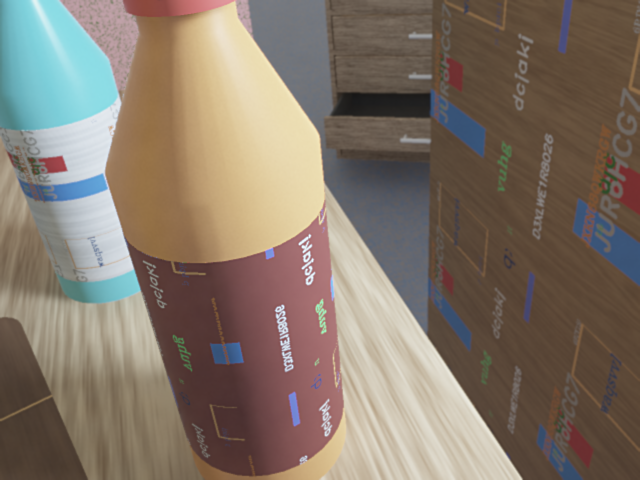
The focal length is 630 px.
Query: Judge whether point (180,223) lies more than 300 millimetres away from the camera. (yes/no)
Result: No.
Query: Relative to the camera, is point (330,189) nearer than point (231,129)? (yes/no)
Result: No.
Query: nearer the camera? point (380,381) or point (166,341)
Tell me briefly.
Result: Closer: point (166,341)
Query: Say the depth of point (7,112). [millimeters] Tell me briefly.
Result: Maybe 277 millimetres.
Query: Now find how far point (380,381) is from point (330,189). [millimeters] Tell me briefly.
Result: About 1620 millimetres.
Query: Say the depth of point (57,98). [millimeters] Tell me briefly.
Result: Somewhere near 275 millimetres.
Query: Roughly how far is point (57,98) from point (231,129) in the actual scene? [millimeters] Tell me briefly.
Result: About 153 millimetres.
